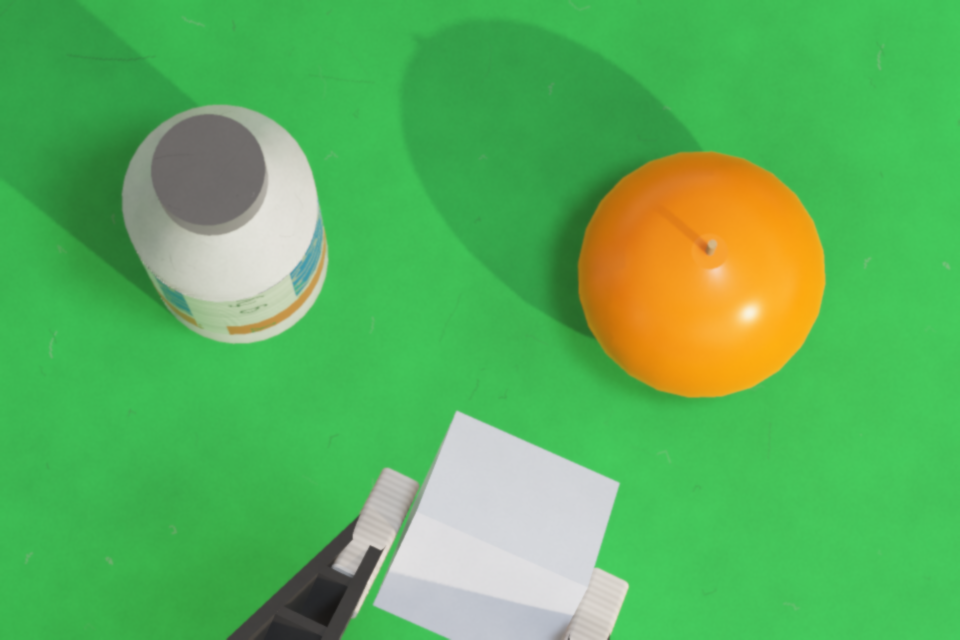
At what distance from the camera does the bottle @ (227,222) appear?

80.2 cm

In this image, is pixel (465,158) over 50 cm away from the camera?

Yes

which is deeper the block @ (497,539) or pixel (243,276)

Pixel (243,276)

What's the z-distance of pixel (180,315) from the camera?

89.4 cm

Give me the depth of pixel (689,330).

85.3 cm

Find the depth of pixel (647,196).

86.1 cm

